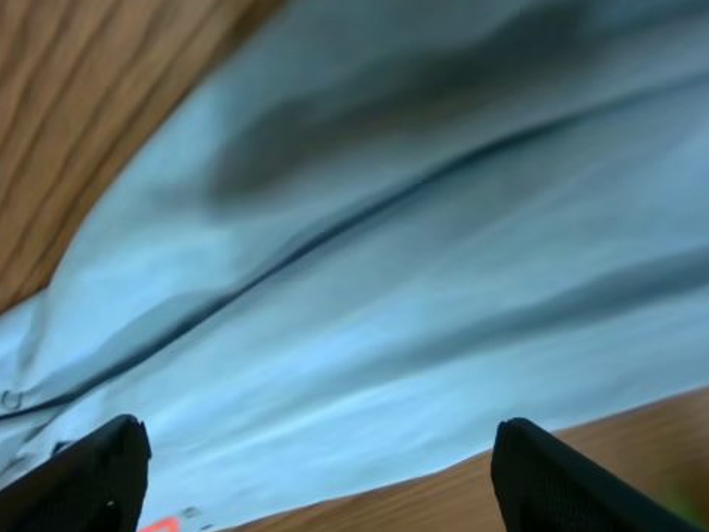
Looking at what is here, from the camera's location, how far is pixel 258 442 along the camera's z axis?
0.276m

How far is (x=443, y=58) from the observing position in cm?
14.1

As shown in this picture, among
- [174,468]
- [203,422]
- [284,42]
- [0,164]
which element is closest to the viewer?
[284,42]

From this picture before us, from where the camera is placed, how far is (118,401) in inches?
10.02

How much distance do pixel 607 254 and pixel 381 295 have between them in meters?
0.083

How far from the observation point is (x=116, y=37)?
140 mm

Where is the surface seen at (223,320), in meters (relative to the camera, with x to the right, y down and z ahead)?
(-0.057, 0.024, 0.213)

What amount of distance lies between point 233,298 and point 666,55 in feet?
0.550

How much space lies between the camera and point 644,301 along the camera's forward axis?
0.645 feet

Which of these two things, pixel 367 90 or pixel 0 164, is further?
pixel 0 164

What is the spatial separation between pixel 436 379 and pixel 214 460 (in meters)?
0.150

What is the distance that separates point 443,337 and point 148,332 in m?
0.132

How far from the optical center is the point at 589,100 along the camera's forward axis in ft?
0.484

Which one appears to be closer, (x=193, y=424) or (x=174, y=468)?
(x=193, y=424)

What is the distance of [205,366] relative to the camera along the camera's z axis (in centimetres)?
23.3

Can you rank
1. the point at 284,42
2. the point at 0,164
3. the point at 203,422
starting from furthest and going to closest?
the point at 203,422, the point at 0,164, the point at 284,42

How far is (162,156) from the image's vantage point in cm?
16.5

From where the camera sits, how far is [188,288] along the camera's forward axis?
20.3 cm

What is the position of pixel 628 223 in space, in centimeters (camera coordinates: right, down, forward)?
(9.3, -1.4, 17.4)

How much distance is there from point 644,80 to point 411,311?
0.111 m

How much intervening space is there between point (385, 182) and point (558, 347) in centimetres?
10.9

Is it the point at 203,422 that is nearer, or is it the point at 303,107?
the point at 303,107

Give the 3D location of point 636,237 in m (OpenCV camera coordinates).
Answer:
(0.097, -0.010, 0.178)
